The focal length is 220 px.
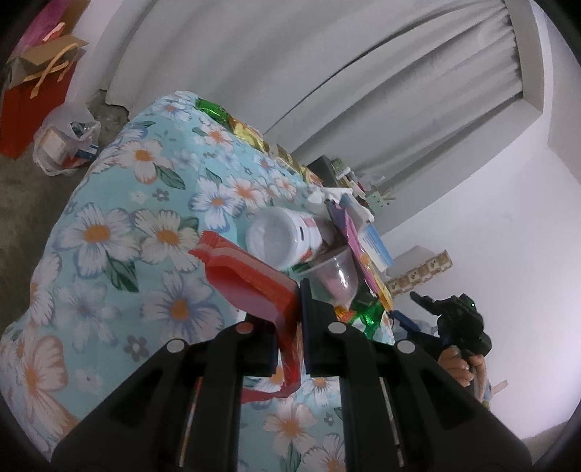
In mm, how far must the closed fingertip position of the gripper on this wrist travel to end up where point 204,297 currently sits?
81

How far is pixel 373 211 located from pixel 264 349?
1692 mm

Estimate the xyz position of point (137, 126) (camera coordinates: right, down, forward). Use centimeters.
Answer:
(-19.2, -13.1, 20.7)

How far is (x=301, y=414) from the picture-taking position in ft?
0.53

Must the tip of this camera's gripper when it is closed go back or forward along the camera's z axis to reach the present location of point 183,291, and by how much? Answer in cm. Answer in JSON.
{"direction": "forward", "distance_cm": 2.3}

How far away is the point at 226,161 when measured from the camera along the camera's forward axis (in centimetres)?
29.6

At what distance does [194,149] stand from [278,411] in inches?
12.14

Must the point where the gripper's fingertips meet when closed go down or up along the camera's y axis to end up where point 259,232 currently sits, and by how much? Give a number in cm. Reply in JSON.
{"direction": "up", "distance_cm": 3.4}

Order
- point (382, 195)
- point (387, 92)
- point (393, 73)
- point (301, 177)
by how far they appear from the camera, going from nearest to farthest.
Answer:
point (301, 177)
point (393, 73)
point (387, 92)
point (382, 195)

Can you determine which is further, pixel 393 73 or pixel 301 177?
pixel 393 73

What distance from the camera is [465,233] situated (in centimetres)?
160.8

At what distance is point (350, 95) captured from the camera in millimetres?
969

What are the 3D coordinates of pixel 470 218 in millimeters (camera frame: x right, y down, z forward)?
(1675, -119, 1603)

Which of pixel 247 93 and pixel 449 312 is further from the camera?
pixel 247 93

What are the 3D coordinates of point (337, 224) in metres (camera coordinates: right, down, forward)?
(0.057, -0.009, 0.275)

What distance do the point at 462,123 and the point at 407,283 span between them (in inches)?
57.18

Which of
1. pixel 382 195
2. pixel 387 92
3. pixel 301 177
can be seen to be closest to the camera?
pixel 301 177

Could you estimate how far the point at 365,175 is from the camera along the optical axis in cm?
160.3

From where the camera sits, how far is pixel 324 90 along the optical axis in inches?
37.99

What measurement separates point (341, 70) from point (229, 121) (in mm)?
851

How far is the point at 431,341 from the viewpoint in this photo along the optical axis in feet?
0.99

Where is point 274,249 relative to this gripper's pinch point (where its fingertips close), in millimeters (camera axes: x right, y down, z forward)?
(-17, -17, 87)

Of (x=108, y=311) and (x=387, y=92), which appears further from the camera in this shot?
(x=387, y=92)

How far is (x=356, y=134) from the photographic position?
4.299 feet

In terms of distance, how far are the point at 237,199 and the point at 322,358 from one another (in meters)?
0.23

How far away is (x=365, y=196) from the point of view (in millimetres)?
1553

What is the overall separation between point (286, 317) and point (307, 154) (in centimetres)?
129.1
